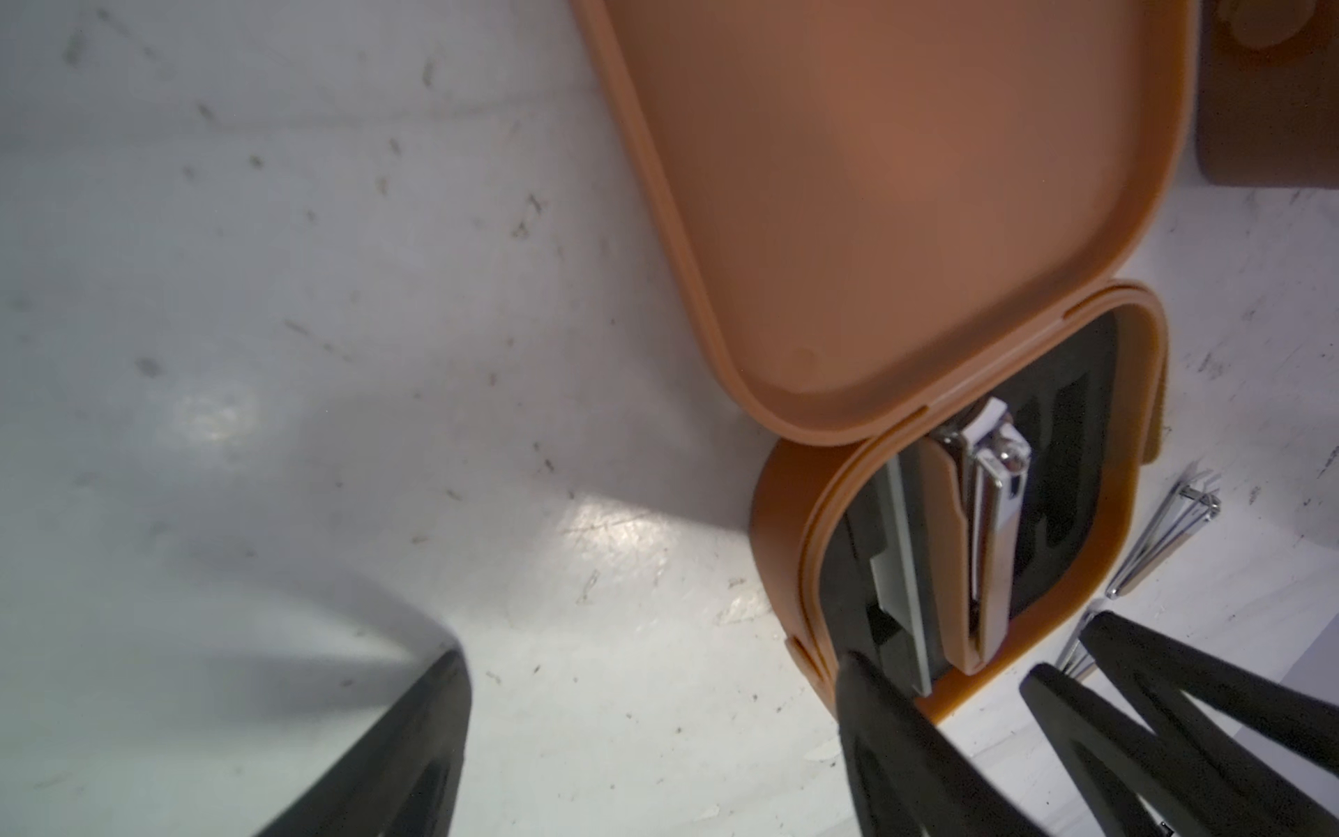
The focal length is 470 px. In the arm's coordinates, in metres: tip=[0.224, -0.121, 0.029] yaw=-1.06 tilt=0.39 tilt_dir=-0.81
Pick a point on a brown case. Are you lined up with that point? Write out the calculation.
Brown case: pixel (904, 169)
Going straight down, the gripper lands at: (634, 621)
Error right in the picture ≈ 0.043 m
Error up in the picture ≈ 0.088 m
Picture right, in the arm's axes = (cos(yaw), sin(yaw)) = (cos(-1.06), sin(-1.06)) = (0.489, -0.872)
Picture up, in the arm's axes = (-sin(yaw), cos(yaw)) = (0.872, 0.489)
Move = error right · picture right + error up · picture up = 0.043 · (0.489, -0.872) + 0.088 · (0.872, 0.489) = (0.098, 0.006) m
Goal = tip + move = (0.224, -0.121) + (0.098, 0.006) = (0.322, -0.115) m
Length of the move = √(0.098² + 0.006²) = 0.098 m
Lined up (within 0.02 m)? 0.098 ≥ 0.02, so no
